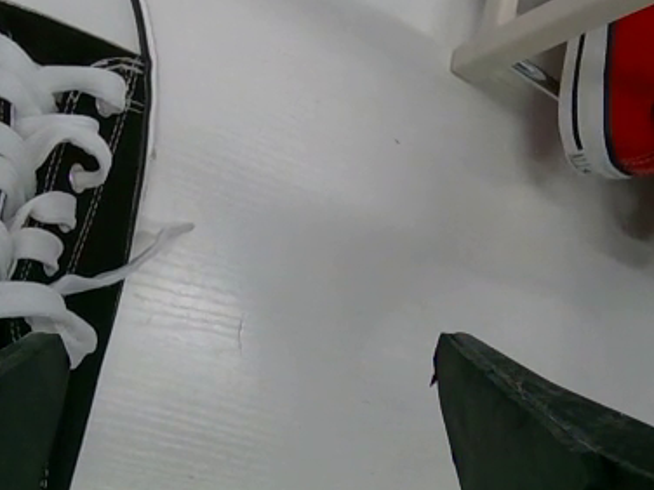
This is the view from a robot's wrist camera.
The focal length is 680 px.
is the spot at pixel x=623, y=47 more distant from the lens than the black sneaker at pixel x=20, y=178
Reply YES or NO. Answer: YES.
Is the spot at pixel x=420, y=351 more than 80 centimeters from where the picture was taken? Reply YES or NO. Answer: NO.
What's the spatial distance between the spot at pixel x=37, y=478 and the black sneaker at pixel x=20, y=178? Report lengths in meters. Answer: Approximately 0.098 meters.
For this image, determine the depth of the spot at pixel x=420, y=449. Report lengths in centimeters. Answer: Approximately 35.0 centimeters.
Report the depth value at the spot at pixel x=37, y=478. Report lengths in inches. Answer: Approximately 5.1 inches.
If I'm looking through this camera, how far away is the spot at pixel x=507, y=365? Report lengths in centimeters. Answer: Approximately 12.1 centimeters.
